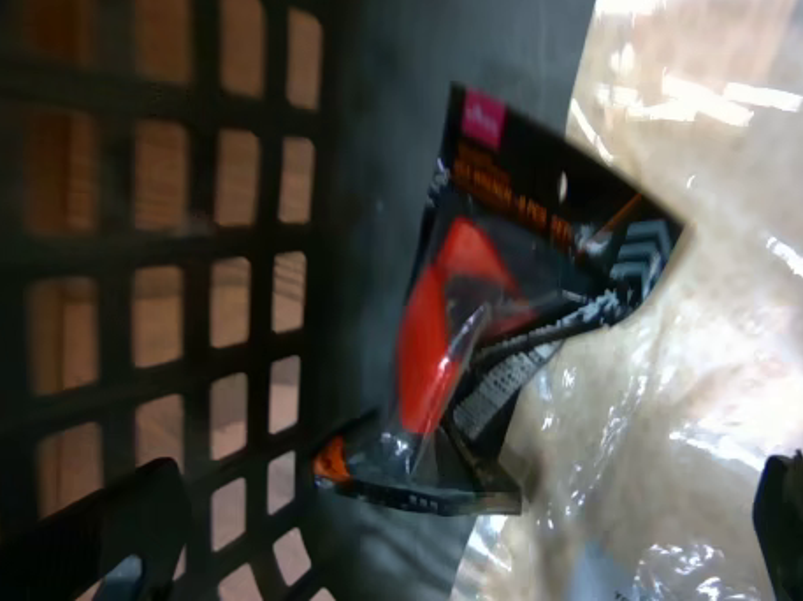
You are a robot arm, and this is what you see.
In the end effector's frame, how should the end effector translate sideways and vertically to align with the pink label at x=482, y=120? Right 0.003 m / up 0.043 m.
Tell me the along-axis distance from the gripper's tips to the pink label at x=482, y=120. Roughly 0.098 m.
